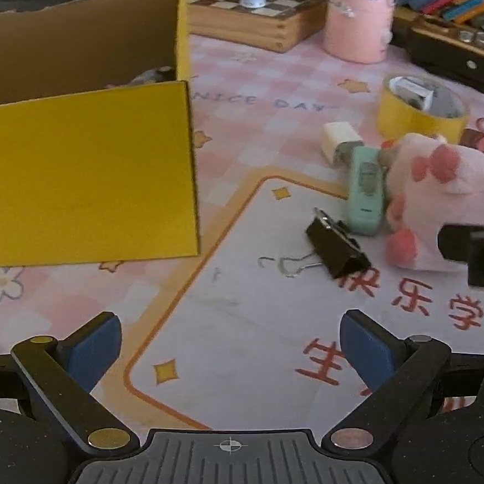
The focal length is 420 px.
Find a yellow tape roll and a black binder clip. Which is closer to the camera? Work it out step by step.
Yellow tape roll: at (419, 111), depth ≈ 32.1 cm
Black binder clip: at (335, 248), depth ≈ 24.8 cm
Compare the depths: 24.8 < 32.1
Closer: black binder clip
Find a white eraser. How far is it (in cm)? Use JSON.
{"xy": [341, 139], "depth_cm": 31.5}
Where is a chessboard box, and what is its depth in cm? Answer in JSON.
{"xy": [258, 12], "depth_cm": 48.5}
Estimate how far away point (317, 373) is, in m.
0.204
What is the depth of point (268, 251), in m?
0.265
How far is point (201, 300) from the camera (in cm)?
23.8
